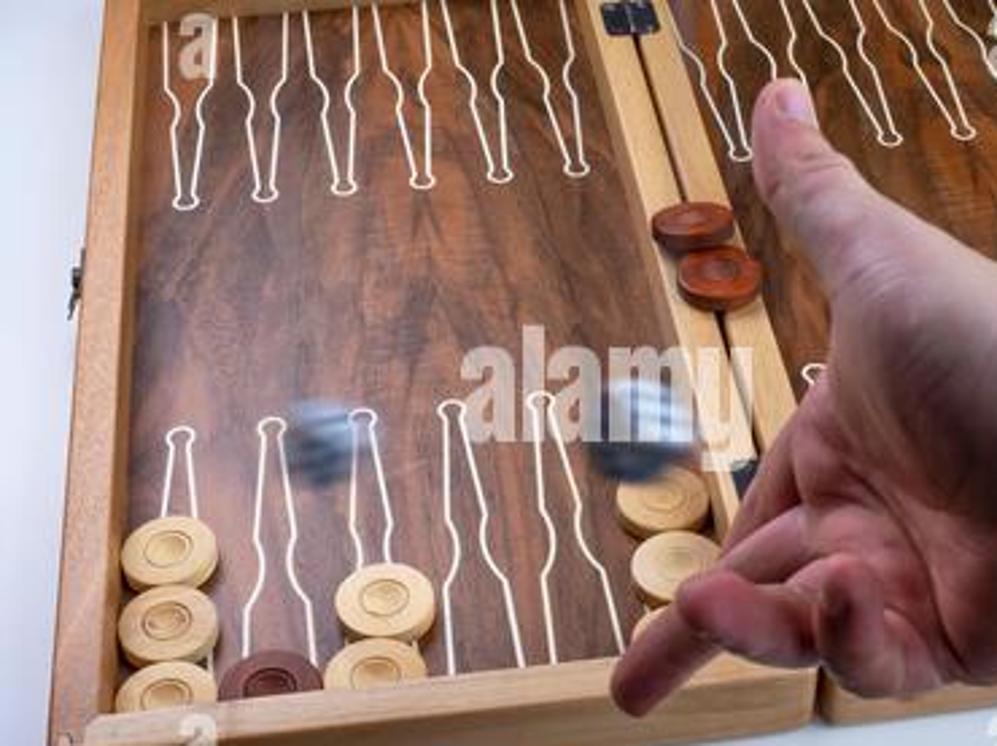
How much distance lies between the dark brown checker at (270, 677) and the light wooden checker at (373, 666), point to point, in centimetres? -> 3.1
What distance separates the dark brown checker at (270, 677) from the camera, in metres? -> 0.759
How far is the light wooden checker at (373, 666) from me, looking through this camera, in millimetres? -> 764
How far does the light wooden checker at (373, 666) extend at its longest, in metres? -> 0.031
